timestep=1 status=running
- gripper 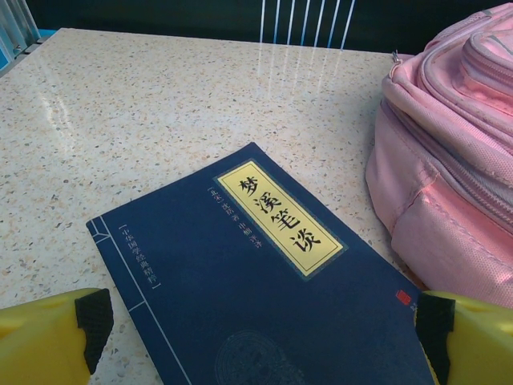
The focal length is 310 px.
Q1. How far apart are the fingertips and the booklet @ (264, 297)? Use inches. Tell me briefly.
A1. That's about 3.0 in.

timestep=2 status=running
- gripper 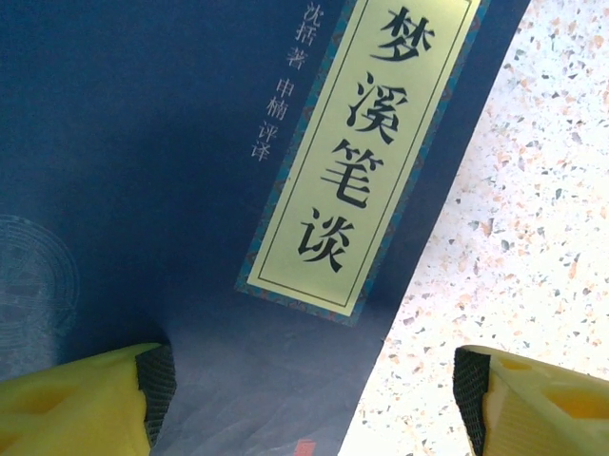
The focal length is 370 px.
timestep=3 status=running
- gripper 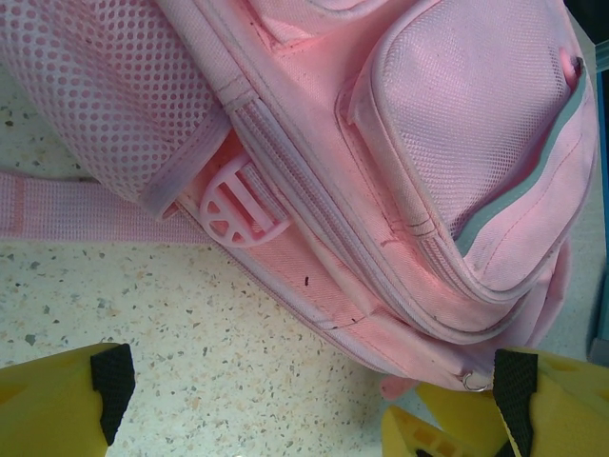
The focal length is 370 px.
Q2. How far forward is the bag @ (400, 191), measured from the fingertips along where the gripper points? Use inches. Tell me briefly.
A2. That'd be 2.7 in.

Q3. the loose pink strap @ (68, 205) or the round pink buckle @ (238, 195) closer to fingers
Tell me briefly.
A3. The round pink buckle is nearest.

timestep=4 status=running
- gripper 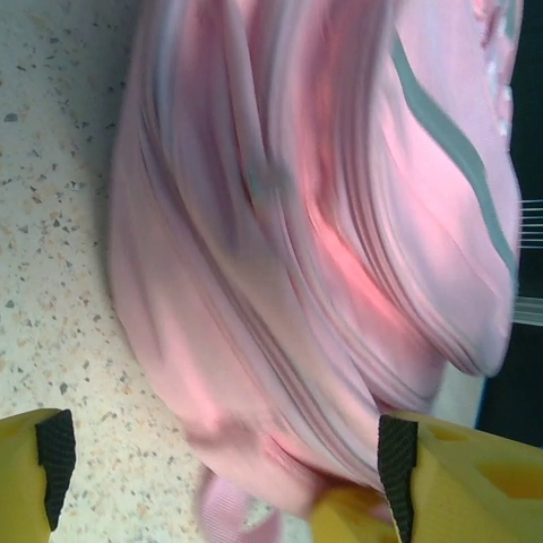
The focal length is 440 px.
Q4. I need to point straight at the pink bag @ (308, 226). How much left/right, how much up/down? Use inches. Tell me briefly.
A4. That's 1.0 in right and 1.0 in up.

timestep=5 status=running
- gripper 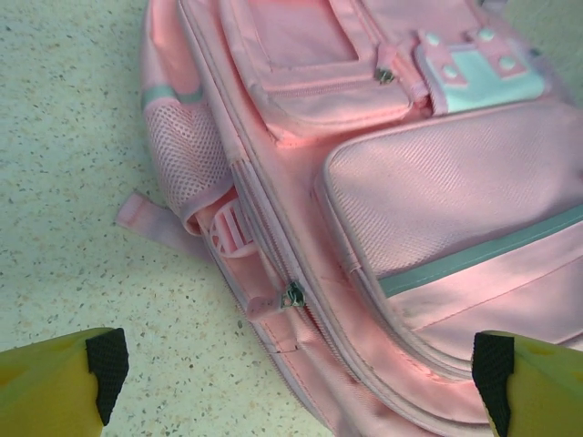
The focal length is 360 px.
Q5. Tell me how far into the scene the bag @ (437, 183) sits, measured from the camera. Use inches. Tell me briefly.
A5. That's 8.3 in.

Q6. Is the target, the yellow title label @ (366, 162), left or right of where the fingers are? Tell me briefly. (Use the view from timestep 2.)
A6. I'm going with right.

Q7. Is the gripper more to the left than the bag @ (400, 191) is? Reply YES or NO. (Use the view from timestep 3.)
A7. YES

